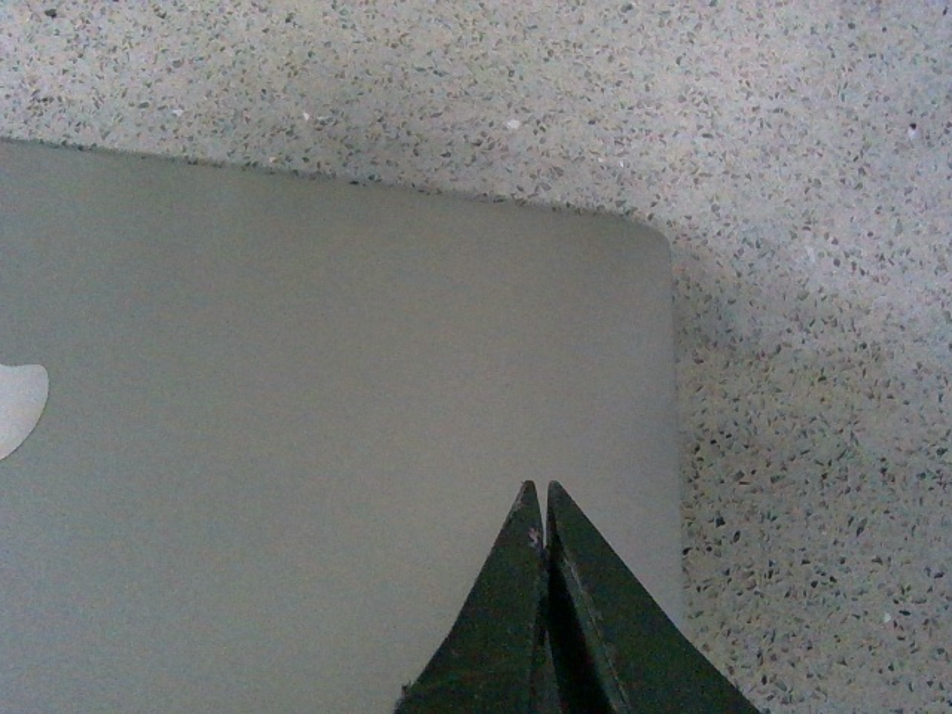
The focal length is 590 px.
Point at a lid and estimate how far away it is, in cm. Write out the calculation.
Location: (329, 387)
Edges: (37, 427), (676, 427)
Apparent size = 676 − 37 = 639 px
Physical size ≈ 19.3 cm
Distance from the camera = focal length × physical size / apparent size = 590 × 19.3 / 639 = 17.8 cm
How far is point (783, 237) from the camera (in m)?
0.190
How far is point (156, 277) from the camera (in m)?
0.190
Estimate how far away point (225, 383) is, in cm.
17.8
